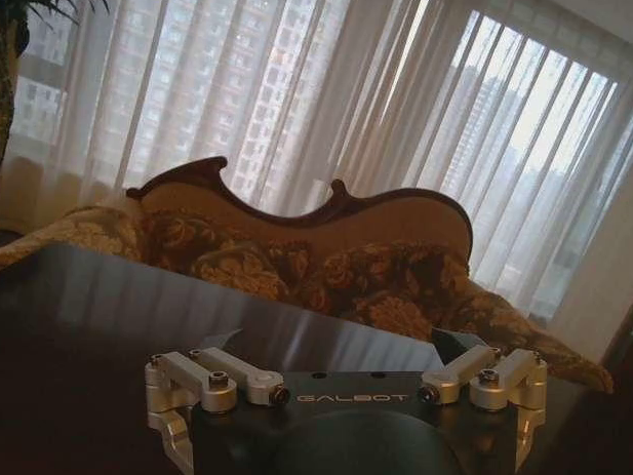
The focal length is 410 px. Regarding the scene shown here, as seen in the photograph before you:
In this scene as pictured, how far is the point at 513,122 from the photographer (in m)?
2.66

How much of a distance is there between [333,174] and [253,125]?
22.29 inches

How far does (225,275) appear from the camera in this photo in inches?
59.29

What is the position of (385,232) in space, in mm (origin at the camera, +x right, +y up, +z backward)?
(330, 25, -1946)

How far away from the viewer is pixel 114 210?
1517mm

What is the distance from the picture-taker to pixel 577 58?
2623 millimetres

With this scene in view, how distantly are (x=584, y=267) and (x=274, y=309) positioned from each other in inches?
93.87

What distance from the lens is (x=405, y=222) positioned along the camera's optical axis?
1968mm

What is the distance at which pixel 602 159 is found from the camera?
2.83 metres

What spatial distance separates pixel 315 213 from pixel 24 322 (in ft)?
5.22

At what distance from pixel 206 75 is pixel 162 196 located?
0.90 metres

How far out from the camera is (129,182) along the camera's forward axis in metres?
2.34

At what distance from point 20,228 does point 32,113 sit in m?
0.67

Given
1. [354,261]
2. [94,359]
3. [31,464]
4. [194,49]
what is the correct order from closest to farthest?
1. [31,464]
2. [94,359]
3. [354,261]
4. [194,49]

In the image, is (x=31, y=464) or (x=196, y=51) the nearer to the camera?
(x=31, y=464)

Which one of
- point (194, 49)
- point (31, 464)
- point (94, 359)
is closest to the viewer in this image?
point (31, 464)

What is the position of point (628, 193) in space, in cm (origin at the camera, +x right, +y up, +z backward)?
(175.0, 24.8, -224.4)

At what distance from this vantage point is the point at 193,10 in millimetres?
2189

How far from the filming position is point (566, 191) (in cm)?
284.4

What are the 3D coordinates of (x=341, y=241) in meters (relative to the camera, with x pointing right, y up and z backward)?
(0.115, -0.019, -1.913)

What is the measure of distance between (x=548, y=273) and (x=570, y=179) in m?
0.70

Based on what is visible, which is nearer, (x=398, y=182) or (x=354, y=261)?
(x=354, y=261)

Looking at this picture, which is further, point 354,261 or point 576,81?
point 576,81
